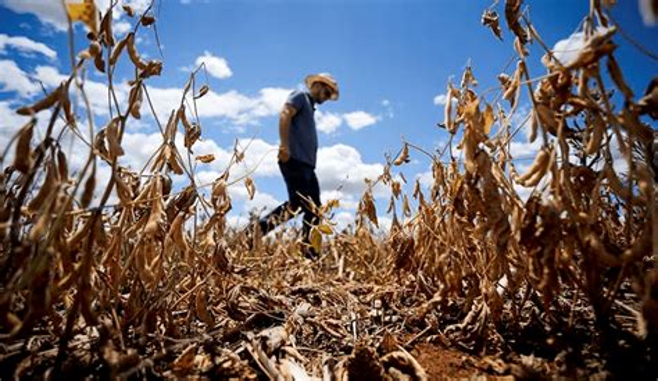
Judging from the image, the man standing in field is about 171 cm long.
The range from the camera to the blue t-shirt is 478 cm.
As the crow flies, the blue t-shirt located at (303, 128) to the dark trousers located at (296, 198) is 71 cm.
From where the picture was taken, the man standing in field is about 468 cm away.
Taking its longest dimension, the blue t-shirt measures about 70 cm.
